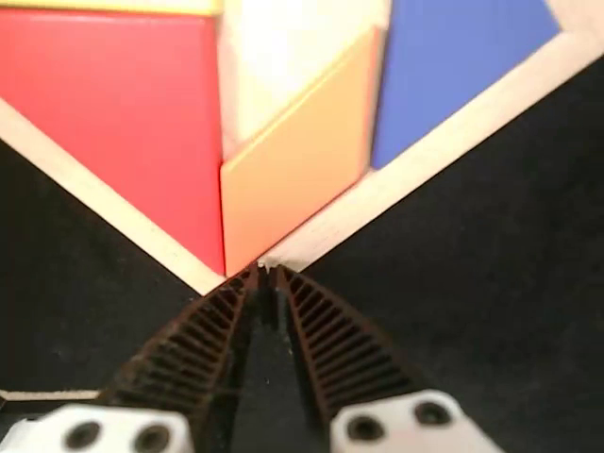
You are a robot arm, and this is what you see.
Tell which is farther away: point (32, 166) or point (161, 436).
[A] point (161, 436) [B] point (32, 166)
-> B
How far is the mid-worktop tray near (453, 124) to point (161, 436)?
[A] 14 centimetres [B] 21 centimetres [C] 9 centimetres [D] 32 centimetres
-> C
Using depth, how far is point (326, 217) from point (32, 166)?
[A] 8 centimetres [B] 4 centimetres [C] 2 centimetres [D] 16 centimetres
-> A
Quick sanity check: point (326, 217) more than 6 centimetres out from the camera?
[A] No [B] Yes
-> B
Estimate depth: the mid-worktop tray near (453, 124).
[A] 3 centimetres [B] 5 centimetres [C] 11 centimetres
-> C
